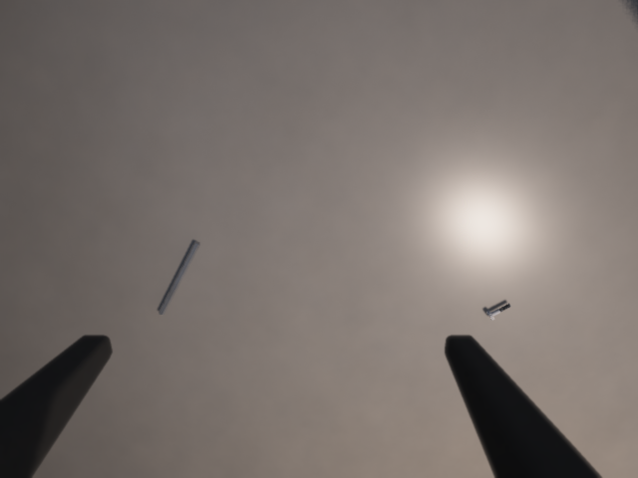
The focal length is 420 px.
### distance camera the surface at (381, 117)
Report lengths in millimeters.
Around 330 mm

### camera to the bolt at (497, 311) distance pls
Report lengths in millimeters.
Around 387 mm

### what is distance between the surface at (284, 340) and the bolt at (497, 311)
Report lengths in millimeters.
Around 201 mm

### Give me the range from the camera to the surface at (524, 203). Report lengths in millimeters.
Around 356 mm

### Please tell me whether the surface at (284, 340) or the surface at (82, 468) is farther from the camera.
The surface at (82, 468)

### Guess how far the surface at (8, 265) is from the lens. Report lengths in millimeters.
Around 378 mm

